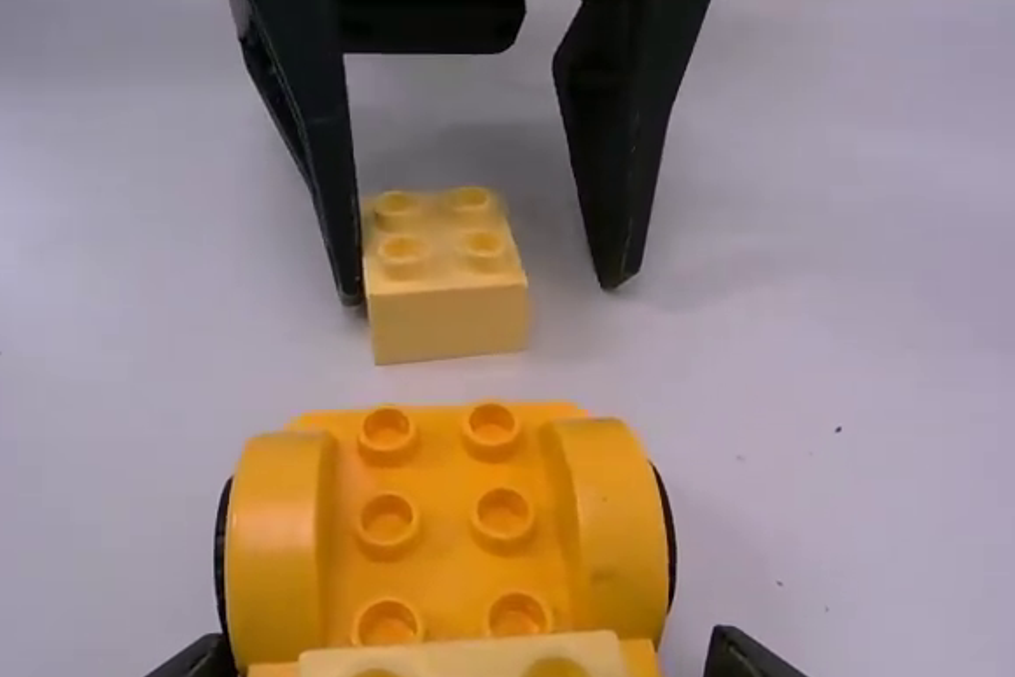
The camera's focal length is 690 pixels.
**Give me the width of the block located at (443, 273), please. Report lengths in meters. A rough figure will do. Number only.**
0.03

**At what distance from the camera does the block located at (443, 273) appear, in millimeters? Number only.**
139

